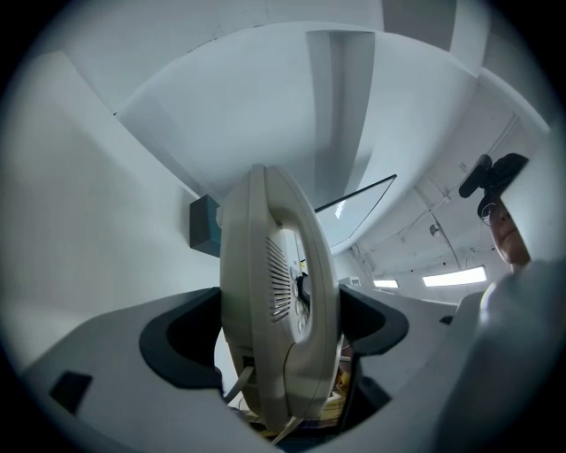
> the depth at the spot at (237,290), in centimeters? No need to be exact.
Approximately 7 cm
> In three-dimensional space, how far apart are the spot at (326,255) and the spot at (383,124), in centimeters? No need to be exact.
Approximately 74 cm
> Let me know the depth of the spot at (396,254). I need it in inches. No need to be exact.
Approximately 93 in
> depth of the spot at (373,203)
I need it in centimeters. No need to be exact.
Approximately 82 cm
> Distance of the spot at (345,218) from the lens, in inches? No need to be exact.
Approximately 34 in
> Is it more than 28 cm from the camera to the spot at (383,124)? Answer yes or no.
Yes
